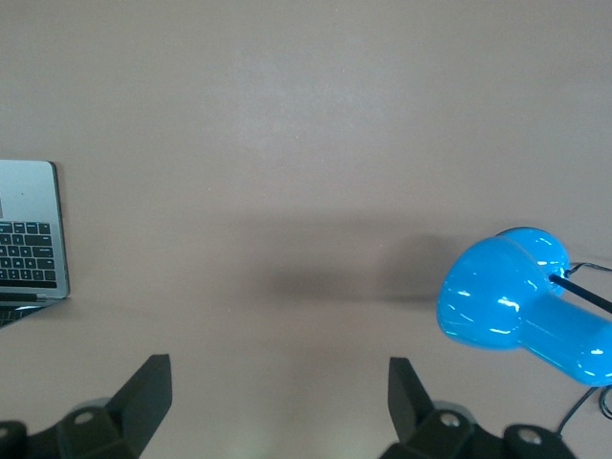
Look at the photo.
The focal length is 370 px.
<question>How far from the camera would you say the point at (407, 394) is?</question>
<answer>12.0 cm</answer>
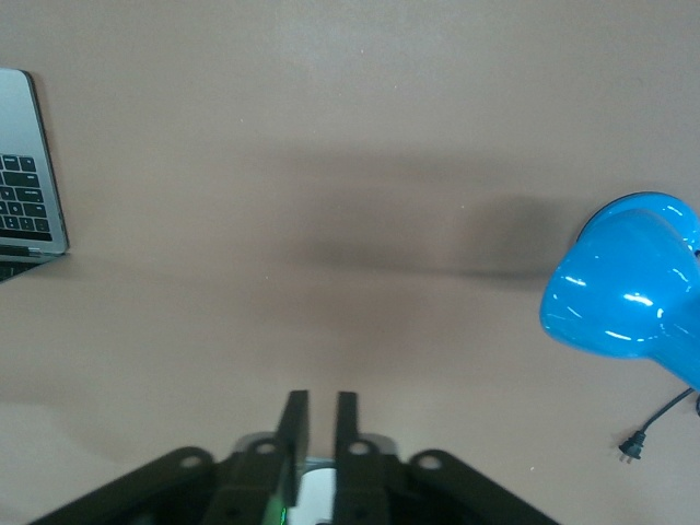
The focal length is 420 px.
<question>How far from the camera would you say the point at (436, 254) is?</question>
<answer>51.4 cm</answer>
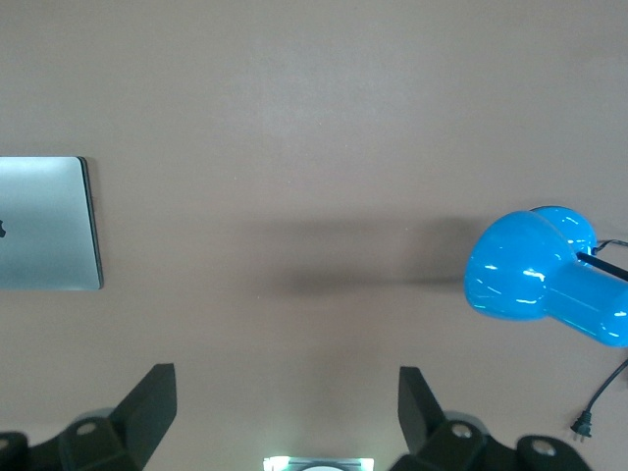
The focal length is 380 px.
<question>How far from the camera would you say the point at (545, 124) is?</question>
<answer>53.0 cm</answer>
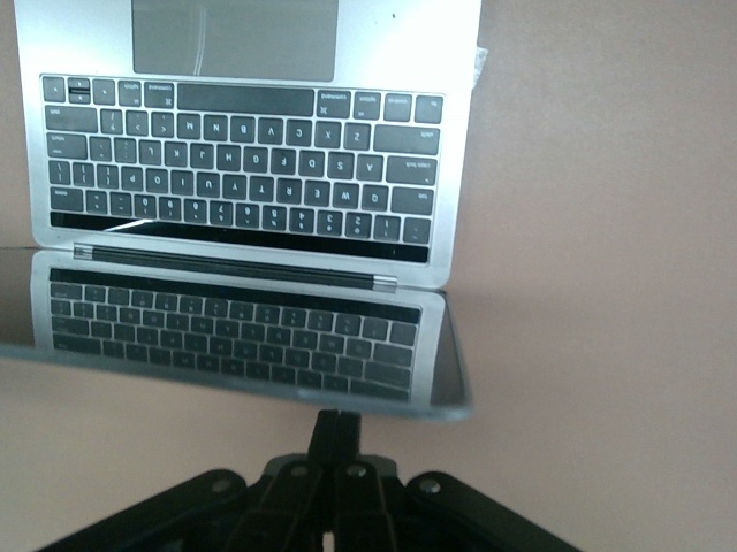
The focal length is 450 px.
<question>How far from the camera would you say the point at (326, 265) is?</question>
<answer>29.4 cm</answer>
